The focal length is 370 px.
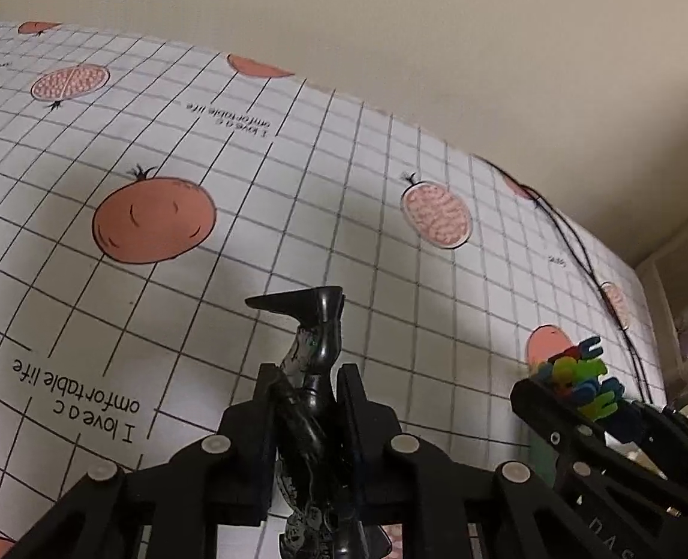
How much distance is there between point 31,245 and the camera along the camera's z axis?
14.2 cm

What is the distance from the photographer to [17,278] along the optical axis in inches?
5.16

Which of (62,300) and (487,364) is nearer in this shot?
(62,300)

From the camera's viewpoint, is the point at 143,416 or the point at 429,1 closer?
the point at 143,416

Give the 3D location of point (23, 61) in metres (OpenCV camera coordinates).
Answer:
(-0.296, -0.213, 0.201)

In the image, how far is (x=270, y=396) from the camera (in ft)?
0.31

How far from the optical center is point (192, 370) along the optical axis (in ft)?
0.49

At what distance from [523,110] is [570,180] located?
0.13m

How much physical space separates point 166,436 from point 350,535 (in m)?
0.09

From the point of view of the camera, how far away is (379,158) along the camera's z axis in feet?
0.92

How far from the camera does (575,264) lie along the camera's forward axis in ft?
1.08

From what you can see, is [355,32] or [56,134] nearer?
[56,134]

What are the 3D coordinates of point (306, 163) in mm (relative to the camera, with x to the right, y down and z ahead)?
(-25, -80, 245)

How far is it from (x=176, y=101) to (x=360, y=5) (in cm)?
21.5

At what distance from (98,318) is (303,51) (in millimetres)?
347

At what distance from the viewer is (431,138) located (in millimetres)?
329

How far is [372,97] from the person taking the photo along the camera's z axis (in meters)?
0.39

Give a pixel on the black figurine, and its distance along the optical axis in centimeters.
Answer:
(315,445), 9.0 centimeters
